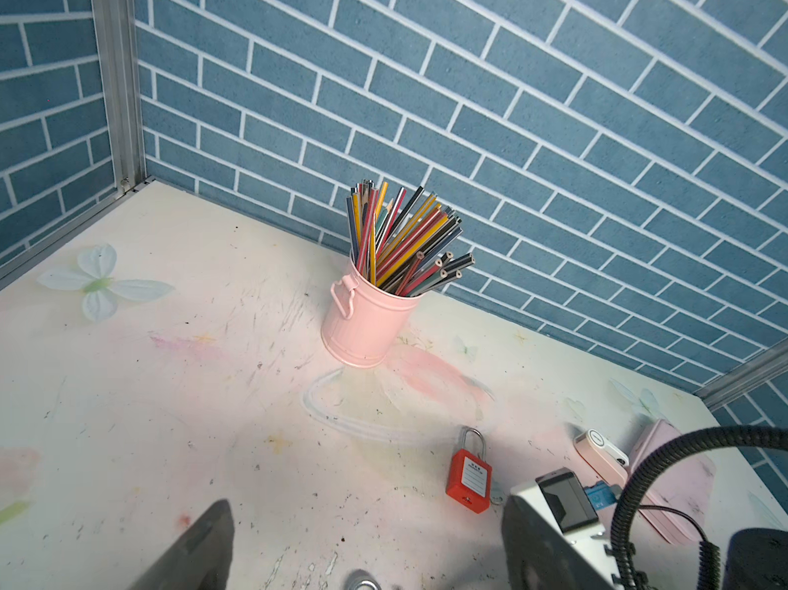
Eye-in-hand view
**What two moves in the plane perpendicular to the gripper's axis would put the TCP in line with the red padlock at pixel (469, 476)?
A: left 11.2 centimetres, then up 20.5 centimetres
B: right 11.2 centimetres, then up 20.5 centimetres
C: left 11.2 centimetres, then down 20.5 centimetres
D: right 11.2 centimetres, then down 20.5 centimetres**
D

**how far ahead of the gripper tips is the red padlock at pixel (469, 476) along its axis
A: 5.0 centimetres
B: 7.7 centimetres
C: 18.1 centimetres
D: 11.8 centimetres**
C

